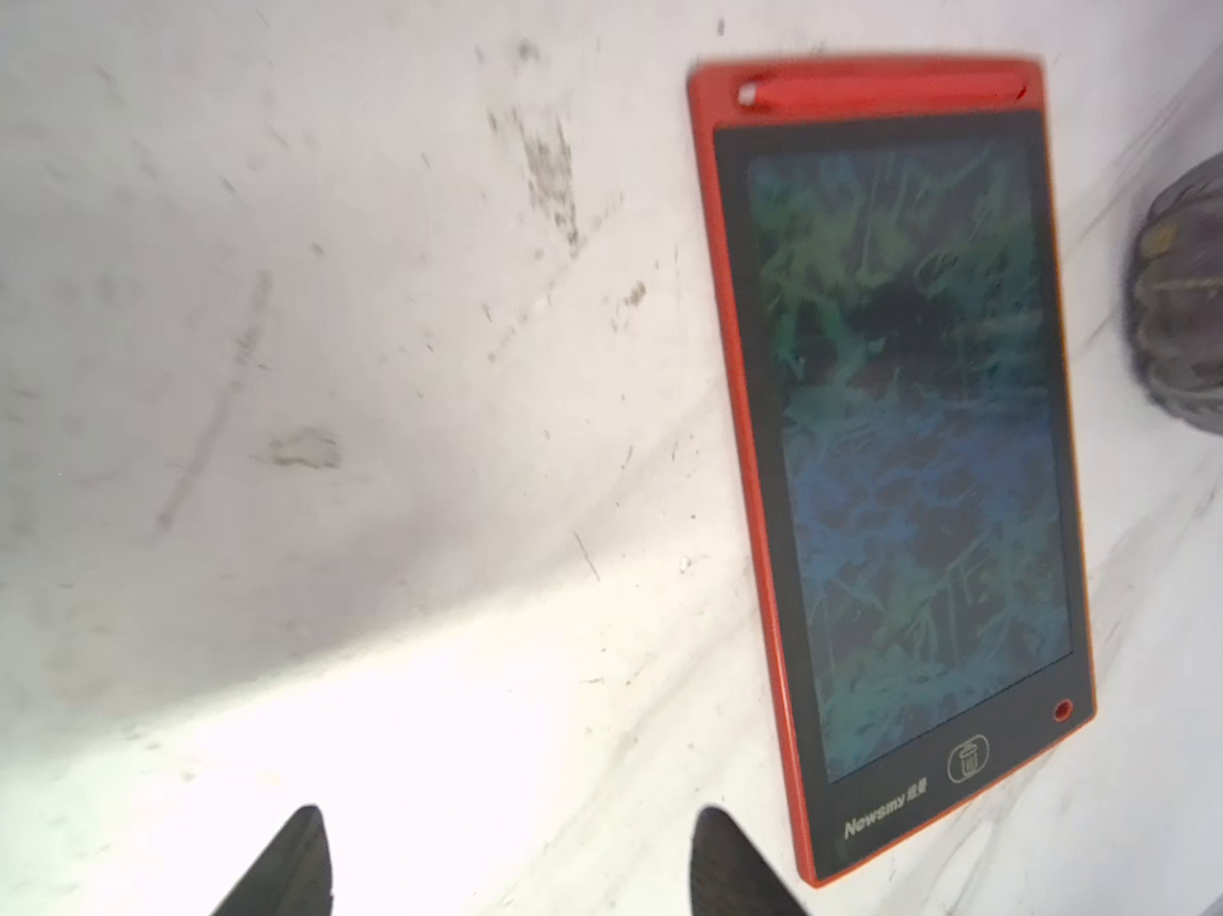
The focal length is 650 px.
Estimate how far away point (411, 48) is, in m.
0.145
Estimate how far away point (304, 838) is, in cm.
8.3
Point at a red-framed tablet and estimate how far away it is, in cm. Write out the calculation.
Position in the image: (873, 167)
Edges: (862, 59), (943, 812)
Apparent size = sqrt((943 - 862)^2 + (812 - 59)^2) = 757 px
Real size: about 22.8 cm
Depth = focal length * real size / apparent size = 650 * 22.8 / 757 = 19.6 cm
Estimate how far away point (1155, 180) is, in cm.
25.5
